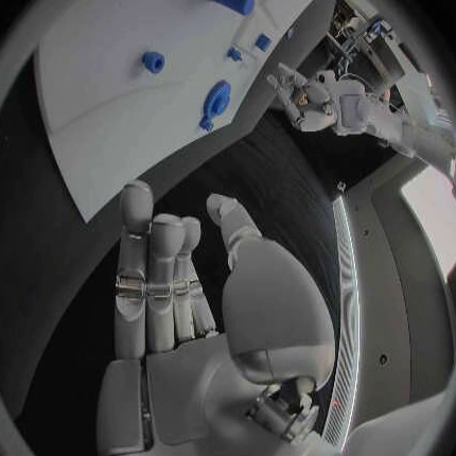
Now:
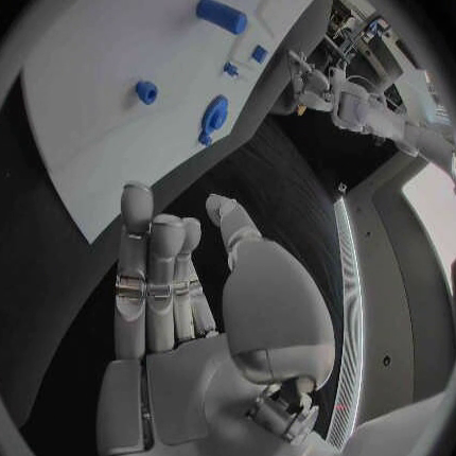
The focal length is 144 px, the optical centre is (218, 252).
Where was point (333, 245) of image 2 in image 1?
[331, 243]
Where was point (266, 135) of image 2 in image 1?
[267, 131]
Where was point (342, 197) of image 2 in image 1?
[340, 196]
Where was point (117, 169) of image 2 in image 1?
[118, 141]
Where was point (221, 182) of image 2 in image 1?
[220, 176]
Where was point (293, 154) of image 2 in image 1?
[293, 151]
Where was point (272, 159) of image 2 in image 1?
[271, 155]
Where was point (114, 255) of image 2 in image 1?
[110, 238]
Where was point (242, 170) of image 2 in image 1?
[242, 164]
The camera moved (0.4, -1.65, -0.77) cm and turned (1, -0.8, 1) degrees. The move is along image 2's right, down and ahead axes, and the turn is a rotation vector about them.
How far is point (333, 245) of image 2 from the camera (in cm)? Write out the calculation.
In image 1: (331, 243)
Lens distortion: too large to triangulate
Estimated depth ≈ 151.3 cm
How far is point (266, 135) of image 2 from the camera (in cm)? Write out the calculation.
In image 1: (267, 131)
Lens distortion: too large to triangulate
Estimated depth ≈ 147.2 cm
